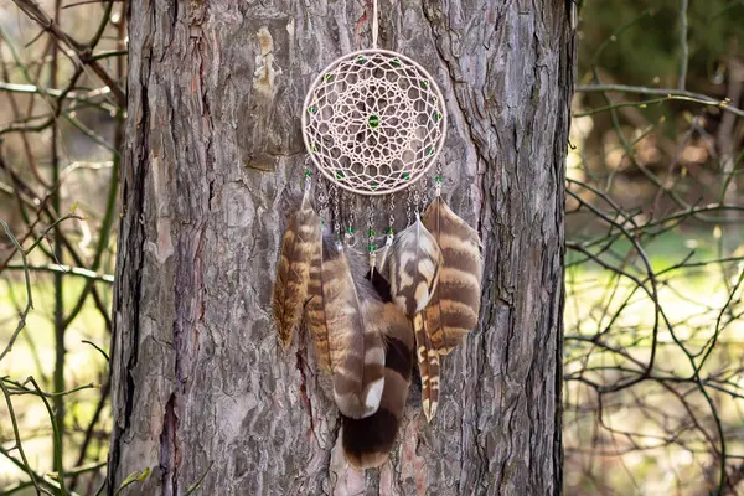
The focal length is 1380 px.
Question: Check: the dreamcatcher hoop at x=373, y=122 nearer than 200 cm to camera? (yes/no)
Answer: yes

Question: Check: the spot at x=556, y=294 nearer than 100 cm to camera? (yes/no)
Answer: no

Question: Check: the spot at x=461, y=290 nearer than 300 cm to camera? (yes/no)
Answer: yes

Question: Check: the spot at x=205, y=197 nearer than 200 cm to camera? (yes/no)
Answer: yes

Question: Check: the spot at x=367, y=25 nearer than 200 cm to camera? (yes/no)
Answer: yes

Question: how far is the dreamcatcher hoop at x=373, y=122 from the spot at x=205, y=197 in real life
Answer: They're about 169 mm apart.

